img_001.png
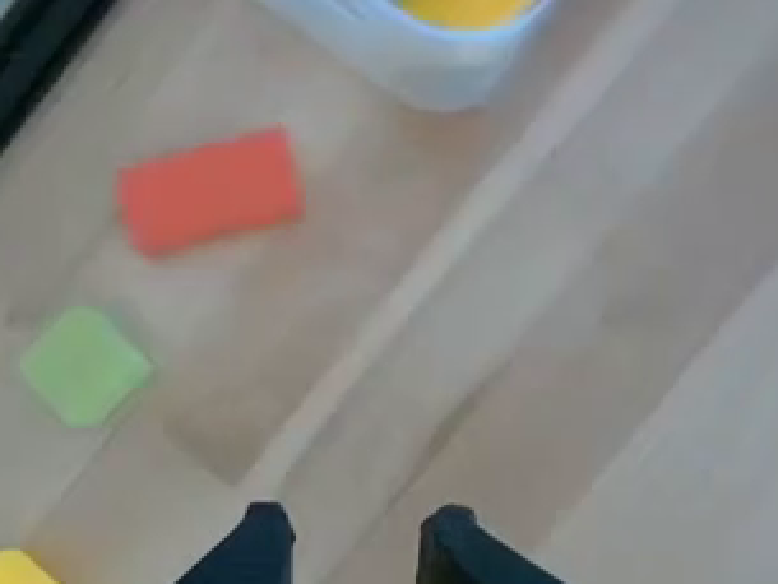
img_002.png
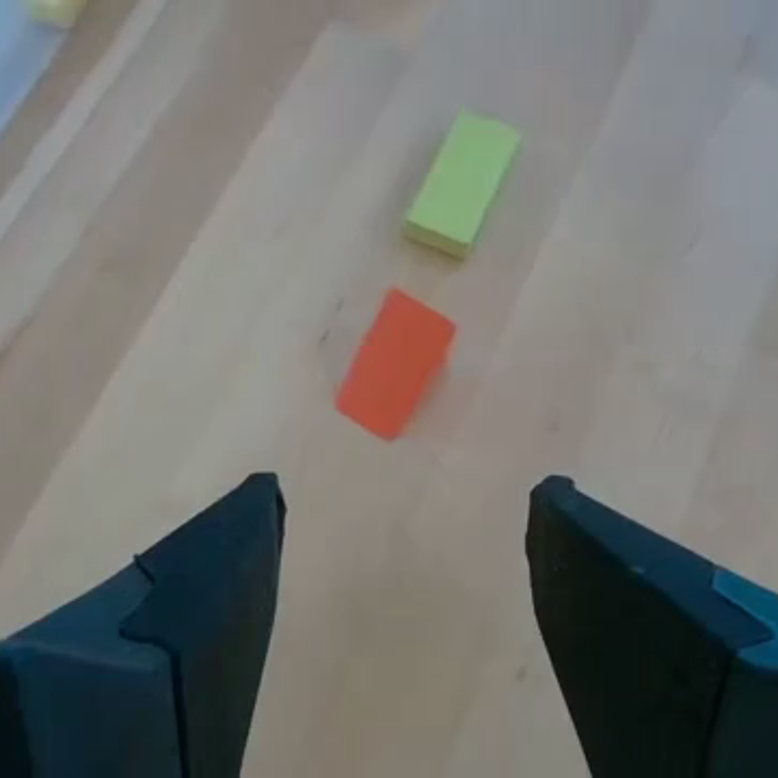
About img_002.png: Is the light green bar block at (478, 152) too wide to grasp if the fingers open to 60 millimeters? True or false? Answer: false
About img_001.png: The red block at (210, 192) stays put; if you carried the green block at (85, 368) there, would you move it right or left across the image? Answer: right
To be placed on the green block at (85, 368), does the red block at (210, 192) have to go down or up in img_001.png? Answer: down
